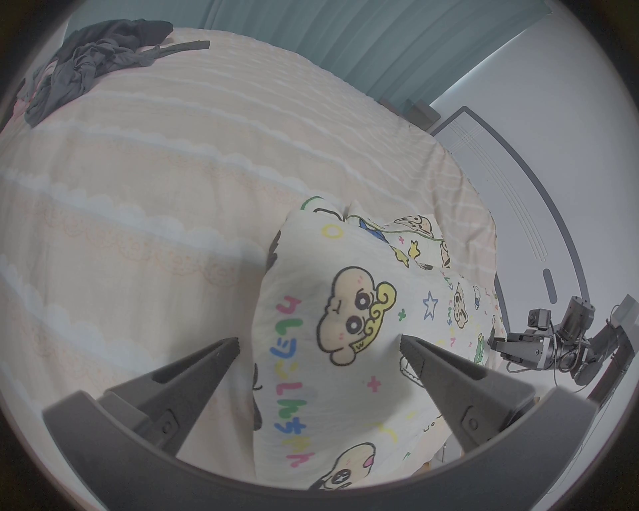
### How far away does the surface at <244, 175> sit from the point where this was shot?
5.1 in.

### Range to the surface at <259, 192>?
5.2 in.

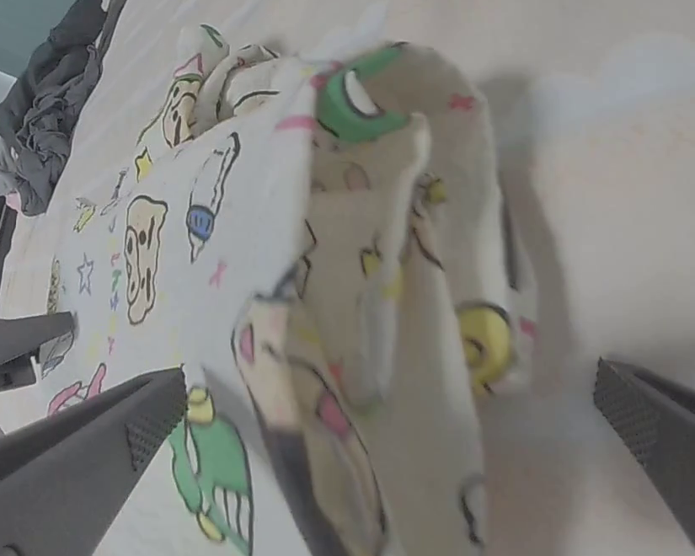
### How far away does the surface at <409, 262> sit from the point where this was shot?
3.5 in.

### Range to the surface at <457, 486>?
3.4 in.

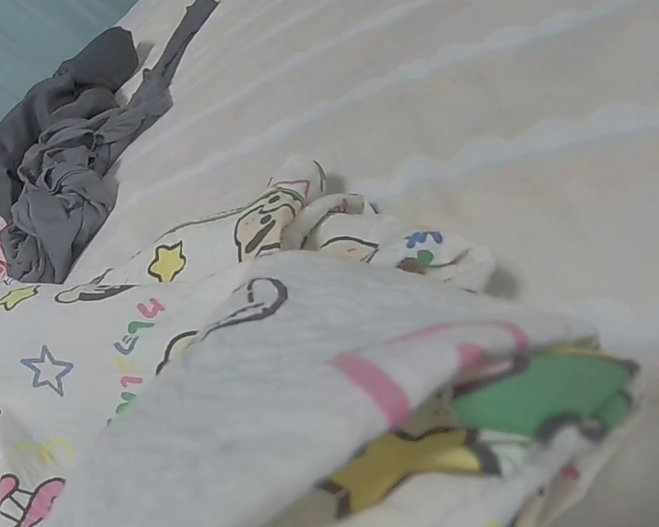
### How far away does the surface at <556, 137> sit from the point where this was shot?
6.5 in.

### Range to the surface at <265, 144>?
10.7 in.

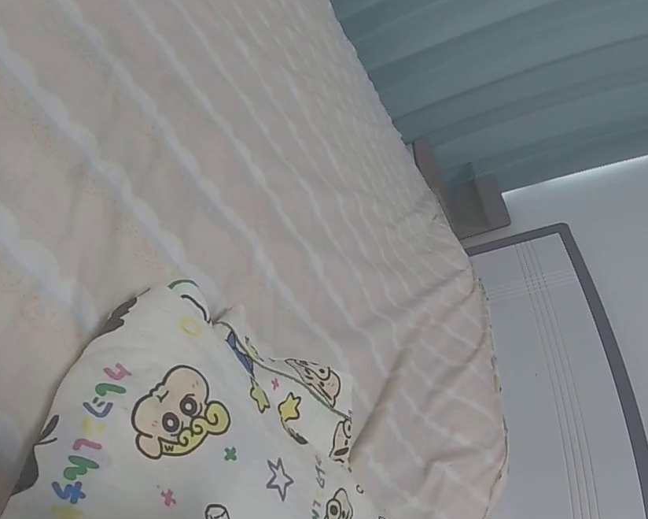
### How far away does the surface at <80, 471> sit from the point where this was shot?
4.7 in.

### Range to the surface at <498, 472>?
27.6 in.

